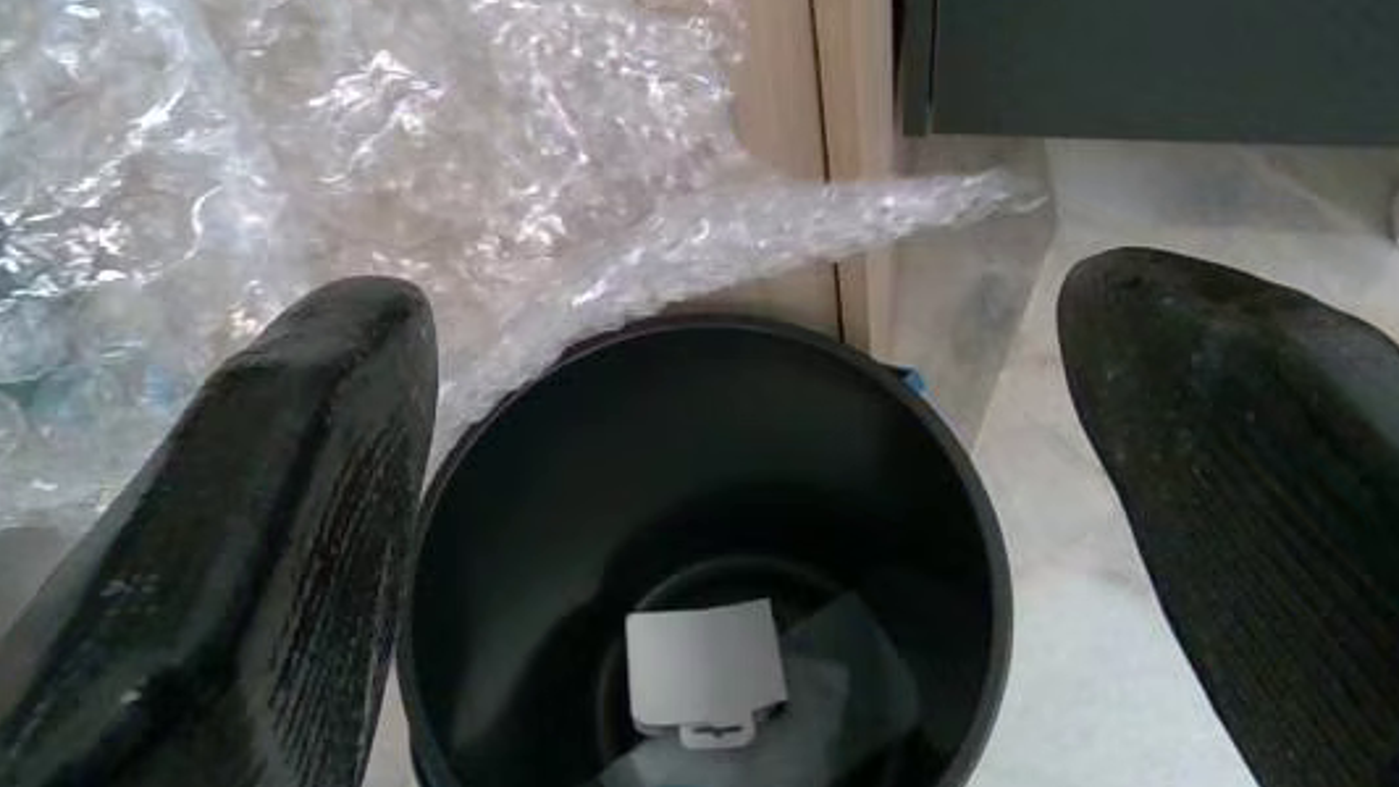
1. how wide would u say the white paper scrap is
about 10.2 centimeters
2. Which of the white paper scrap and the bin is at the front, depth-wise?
the bin
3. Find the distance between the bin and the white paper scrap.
about 26.9 centimeters
